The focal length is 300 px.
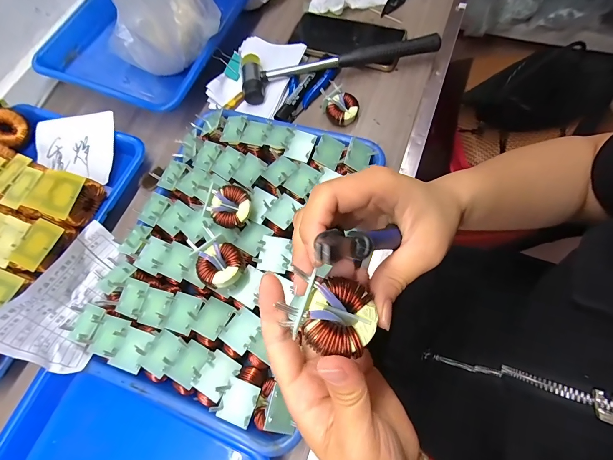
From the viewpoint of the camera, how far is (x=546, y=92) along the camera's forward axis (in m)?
0.548

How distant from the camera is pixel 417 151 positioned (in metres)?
0.378

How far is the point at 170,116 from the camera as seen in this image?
0.434 meters

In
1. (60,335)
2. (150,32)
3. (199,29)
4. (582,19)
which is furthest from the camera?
(582,19)

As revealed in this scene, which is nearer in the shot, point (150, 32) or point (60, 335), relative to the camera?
point (60, 335)

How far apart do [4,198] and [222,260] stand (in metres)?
0.279

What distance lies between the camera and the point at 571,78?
534 millimetres

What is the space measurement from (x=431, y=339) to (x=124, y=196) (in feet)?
1.436

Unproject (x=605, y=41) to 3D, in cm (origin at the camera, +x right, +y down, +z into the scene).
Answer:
(112.9, -71.1, 114.2)

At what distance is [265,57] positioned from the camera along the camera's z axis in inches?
18.63

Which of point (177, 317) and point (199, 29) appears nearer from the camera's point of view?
point (177, 317)

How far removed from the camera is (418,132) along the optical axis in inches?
15.28

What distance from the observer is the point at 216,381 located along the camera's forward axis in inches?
10.56

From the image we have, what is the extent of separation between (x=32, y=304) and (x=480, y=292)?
1.481ft

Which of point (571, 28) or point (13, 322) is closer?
point (13, 322)

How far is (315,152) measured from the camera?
338 millimetres

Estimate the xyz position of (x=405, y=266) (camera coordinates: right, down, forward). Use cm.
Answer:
(5.6, 2.1, 17.2)

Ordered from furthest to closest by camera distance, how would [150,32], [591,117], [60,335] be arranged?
[591,117] → [150,32] → [60,335]

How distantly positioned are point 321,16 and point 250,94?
0.192m

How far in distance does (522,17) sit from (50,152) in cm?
155.5

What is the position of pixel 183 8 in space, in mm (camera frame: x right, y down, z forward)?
(-160, -289, 396)

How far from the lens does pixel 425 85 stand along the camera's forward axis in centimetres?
41.1

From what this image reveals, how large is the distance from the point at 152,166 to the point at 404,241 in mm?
372
